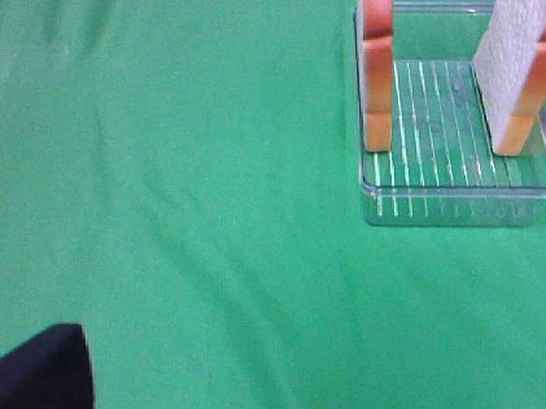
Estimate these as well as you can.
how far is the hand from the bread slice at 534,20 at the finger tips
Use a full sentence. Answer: The bread slice at 534,20 is located 14.1 inches from the end effector's fingertips.
